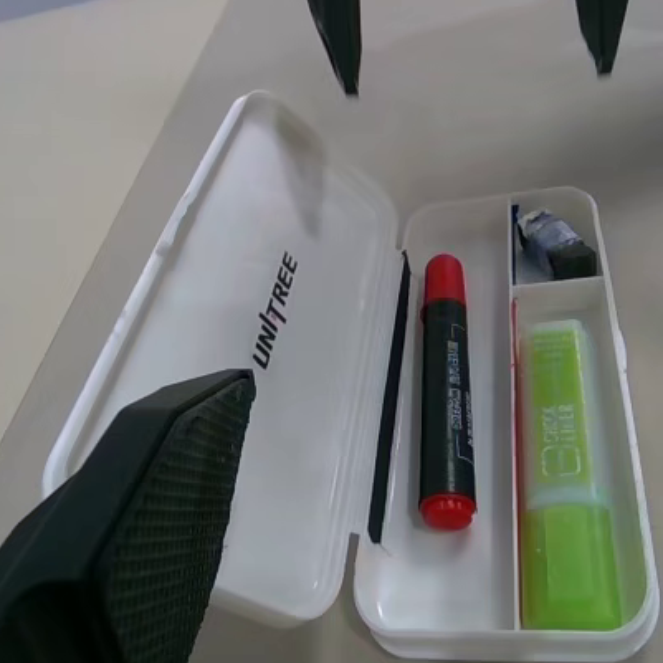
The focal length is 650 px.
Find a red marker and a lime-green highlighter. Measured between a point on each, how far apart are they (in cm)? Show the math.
Red marker: pixel (445, 391), depth ≈ 24.2 cm
Lime-green highlighter: pixel (569, 472), depth ≈ 21.6 cm
Difference in the image plane ≈ 4.8 cm
Depth difference = 24.2 - 21.6 = 2.6 cm
Total distance = √(difference in the image plane² + depth difference²) = √(4.8² + 2.6²) = 5.5 cm
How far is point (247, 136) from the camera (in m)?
0.25
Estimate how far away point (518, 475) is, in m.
0.22
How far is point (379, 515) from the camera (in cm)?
22.8
